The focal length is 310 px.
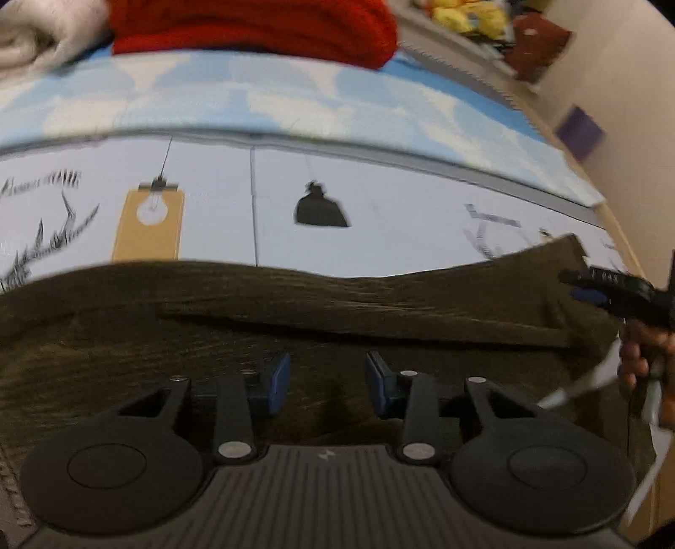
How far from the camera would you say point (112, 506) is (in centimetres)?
3.5

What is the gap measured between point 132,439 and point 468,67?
151.2 centimetres

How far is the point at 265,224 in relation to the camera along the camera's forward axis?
305mm

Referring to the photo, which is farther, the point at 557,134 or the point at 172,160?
the point at 557,134

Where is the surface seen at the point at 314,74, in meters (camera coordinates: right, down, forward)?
(-0.029, -0.389, 0.504)

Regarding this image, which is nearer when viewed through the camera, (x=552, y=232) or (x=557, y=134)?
(x=552, y=232)

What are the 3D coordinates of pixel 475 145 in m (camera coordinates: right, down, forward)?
(0.312, -0.291, 0.582)

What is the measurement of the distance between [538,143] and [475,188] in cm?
67.3

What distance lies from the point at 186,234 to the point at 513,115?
1226 millimetres

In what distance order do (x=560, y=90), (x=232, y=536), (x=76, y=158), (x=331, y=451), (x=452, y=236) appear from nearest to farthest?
(x=232, y=536), (x=331, y=451), (x=76, y=158), (x=452, y=236), (x=560, y=90)

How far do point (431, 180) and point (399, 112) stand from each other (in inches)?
7.31

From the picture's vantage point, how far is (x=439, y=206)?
0.42 meters

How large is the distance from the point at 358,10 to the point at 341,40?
0.269 feet

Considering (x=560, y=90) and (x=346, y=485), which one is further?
(x=560, y=90)

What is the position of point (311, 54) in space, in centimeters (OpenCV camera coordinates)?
(-3.8, -47.0, 53.4)

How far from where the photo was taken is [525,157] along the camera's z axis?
0.69m

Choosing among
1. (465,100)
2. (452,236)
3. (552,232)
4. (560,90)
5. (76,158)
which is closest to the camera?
(76,158)

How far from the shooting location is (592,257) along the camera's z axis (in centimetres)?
57.5

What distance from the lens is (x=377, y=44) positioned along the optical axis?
527 mm

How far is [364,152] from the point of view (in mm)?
427

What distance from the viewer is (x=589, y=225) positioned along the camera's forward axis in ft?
2.22

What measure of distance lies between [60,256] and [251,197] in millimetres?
207

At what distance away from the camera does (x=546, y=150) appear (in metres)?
0.84
